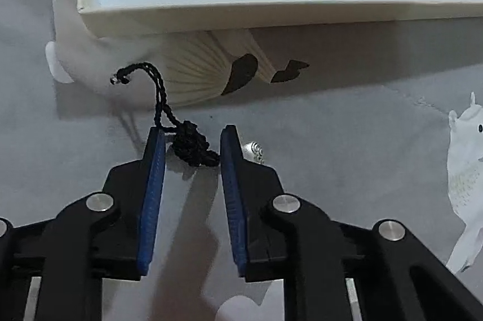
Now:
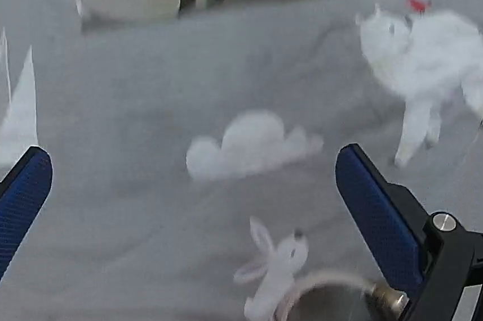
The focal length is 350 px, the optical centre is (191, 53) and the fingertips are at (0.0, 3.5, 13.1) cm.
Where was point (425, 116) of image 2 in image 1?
[473, 238]
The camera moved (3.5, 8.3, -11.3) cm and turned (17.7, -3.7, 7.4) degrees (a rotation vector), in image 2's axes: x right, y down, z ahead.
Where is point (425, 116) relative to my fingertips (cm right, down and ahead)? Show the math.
In image 1: (473, 238)
Lens distortion: too large to triangulate
Estimated depth: about 20.3 cm
Right of the camera: about 16.5 cm
Down from the camera: about 4.5 cm
From the fingertips = (right, down, depth) - fingertips = (16.5, 4.5, 20.3) - (0.0, 3.5, 13.1) = (16.5, 1.0, 7.2) cm
Between the fingers? no
